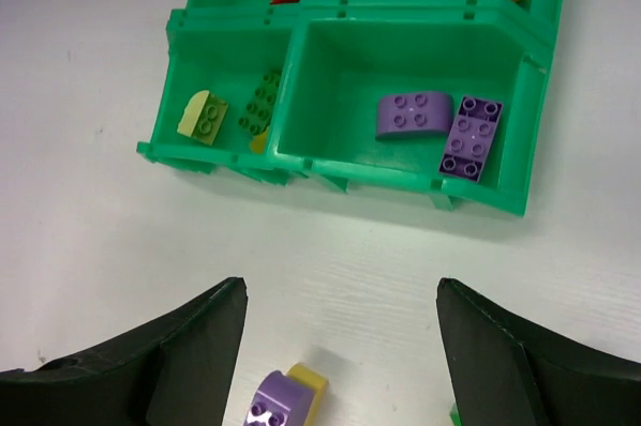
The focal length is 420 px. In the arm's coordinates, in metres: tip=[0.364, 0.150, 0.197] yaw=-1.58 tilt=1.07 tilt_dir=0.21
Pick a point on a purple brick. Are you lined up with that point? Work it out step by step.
Purple brick: at (405, 115)
Spot straight below the gripper: (434, 294)
Error right in the image: about -0.012 m
Error up in the image: about 0.140 m
Image right, in the arm's axes = (cos(yaw), sin(yaw)) = (cos(-1.58), sin(-1.58)) = (-0.009, -1.000)
Image up, in the arm's axes = (-sin(yaw), cos(yaw)) = (1.000, -0.009)
Move = error right * image right + error up * image up = -0.012 * (-0.009, -1.000) + 0.140 * (1.000, -0.009) = (0.140, 0.011) m
Target = tip + move = (0.364, 0.150) + (0.140, 0.011) = (0.504, 0.161) m
Distance to move = sqrt(0.140^2 + 0.011^2) = 0.140 m
Lined up (within 0.02 m)? 0.140 >= 0.02, so no
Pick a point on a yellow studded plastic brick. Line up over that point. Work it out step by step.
Yellow studded plastic brick: at (303, 375)
Spot straight below the gripper: (434, 294)
Error right in the image: about -0.108 m
Error up in the image: about -0.065 m
Image right, in the arm's axes = (cos(yaw), sin(yaw)) = (cos(-1.58), sin(-1.58)) = (-0.009, -1.000)
Image up, in the arm's axes = (-sin(yaw), cos(yaw)) = (1.000, -0.009)
Move = error right * image right + error up * image up = -0.108 * (-0.009, -1.000) + (-0.065) * (1.000, -0.009) = (-0.064, 0.109) m
Target = tip + move = (0.364, 0.150) + (-0.064, 0.109) = (0.300, 0.259) m
Distance to move = sqrt((-0.064)^2 + 0.109^2) = 0.126 m
Already lined up (within 0.02 m)? 0.126 >= 0.02, so no
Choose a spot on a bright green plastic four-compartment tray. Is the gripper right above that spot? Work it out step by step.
Bright green plastic four-compartment tray: at (354, 45)
Spot straight below the gripper: (434, 294)
Error right in the image: about -0.045 m
Error up in the image: about 0.192 m
Image right, in the arm's axes = (cos(yaw), sin(yaw)) = (cos(-1.58), sin(-1.58)) = (-0.009, -1.000)
Image up, in the arm's axes = (-sin(yaw), cos(yaw)) = (1.000, -0.009)
Move = error right * image right + error up * image up = -0.045 * (-0.009, -1.000) + 0.192 * (1.000, -0.009) = (0.192, 0.043) m
Target = tip + move = (0.364, 0.150) + (0.192, 0.043) = (0.556, 0.193) m
Distance to move = sqrt(0.192^2 + 0.043^2) = 0.197 m
Lined up (within 0.02 m)? 0.197 >= 0.02, so no
